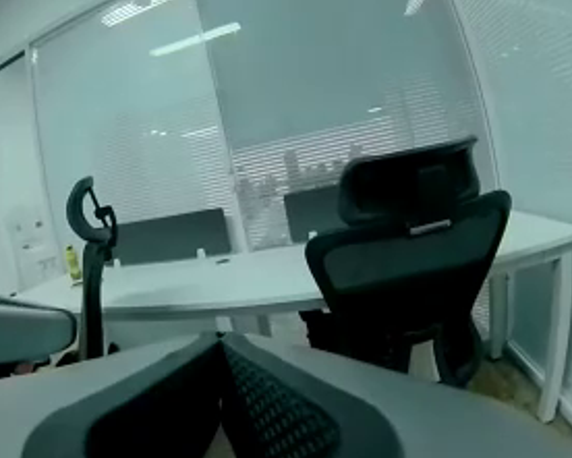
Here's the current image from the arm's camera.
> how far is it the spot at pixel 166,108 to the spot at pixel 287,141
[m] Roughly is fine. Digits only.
0.7
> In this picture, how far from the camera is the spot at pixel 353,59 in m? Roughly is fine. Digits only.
1.4
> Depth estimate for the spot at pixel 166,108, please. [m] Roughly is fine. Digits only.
1.5
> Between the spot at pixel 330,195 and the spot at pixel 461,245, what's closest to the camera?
spot at pixel 461,245
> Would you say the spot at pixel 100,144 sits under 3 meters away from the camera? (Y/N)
Y
